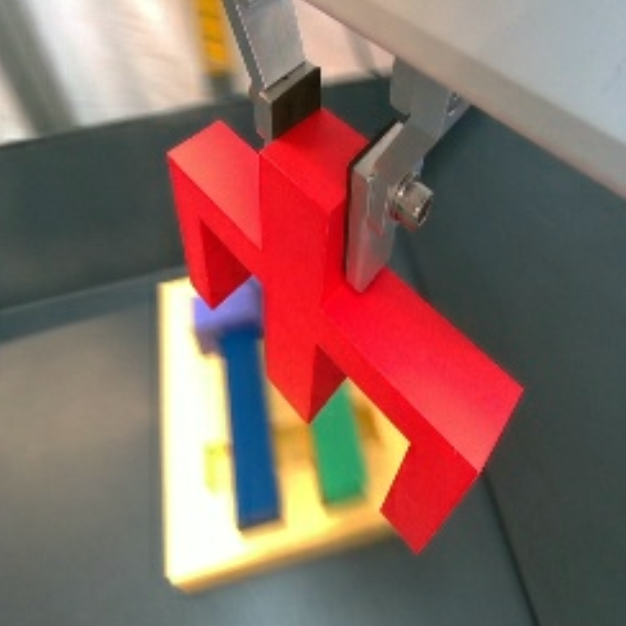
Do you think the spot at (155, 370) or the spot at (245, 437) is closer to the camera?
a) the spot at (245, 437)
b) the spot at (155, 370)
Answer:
a
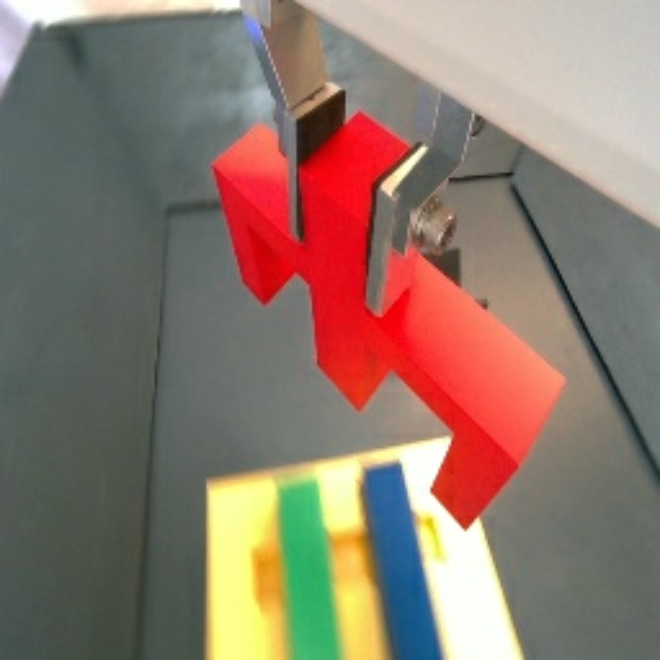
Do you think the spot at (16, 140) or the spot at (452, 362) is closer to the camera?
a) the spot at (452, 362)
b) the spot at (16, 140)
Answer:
a
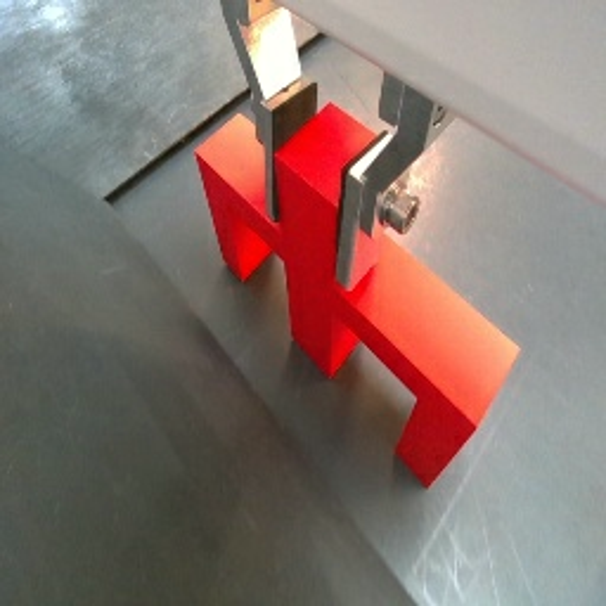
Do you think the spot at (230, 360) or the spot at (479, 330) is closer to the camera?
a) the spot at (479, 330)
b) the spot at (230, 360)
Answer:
a
